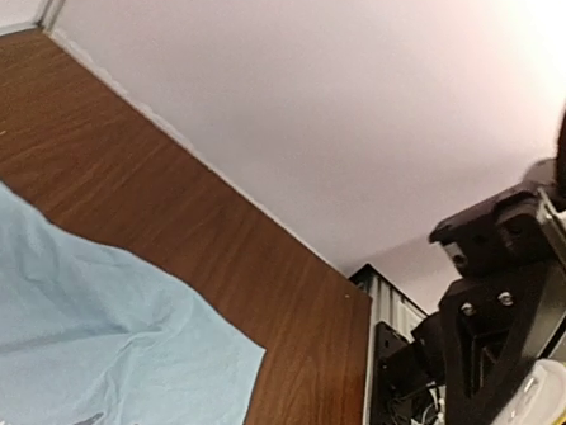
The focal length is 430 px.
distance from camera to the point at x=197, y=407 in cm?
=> Around 35 cm.
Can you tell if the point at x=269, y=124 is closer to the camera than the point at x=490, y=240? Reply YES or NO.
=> NO.
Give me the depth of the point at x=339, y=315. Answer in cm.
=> Around 58 cm.
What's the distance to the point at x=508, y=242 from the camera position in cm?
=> Around 17 cm.
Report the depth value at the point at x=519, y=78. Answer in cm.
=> Around 53 cm.
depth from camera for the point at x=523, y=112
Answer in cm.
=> Around 55 cm.
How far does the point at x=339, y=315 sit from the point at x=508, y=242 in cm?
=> Around 44 cm.
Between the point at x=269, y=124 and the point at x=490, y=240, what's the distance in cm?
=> Around 50 cm.
